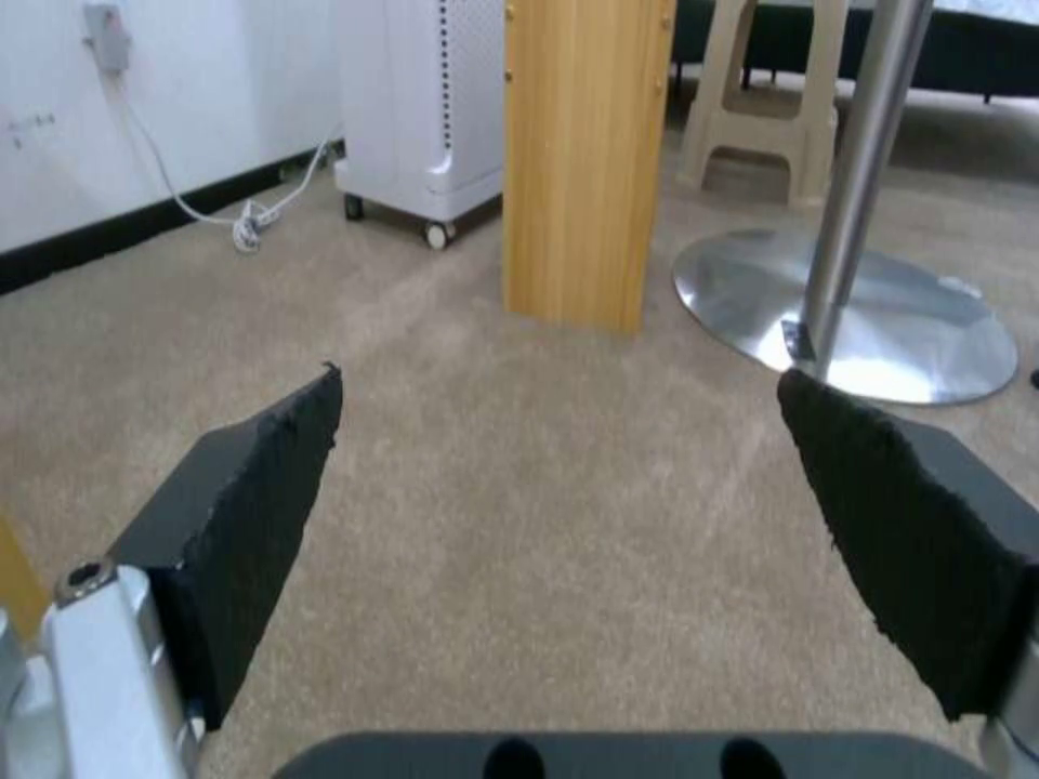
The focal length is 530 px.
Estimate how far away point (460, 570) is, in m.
0.52
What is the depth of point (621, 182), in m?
0.76
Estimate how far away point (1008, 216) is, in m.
1.33
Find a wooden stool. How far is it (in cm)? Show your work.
Position in the image: (734, 117)
Edge pixels: (700, 83), (832, 104)
Size in the image = √((832 − 700)² + (104 − 83)²) = 134 px
True size ≈ 31.8 cm
Distance from the camera = focal length × true size / size in the image = 530 × 31.8 / 134 = 125.8 cm
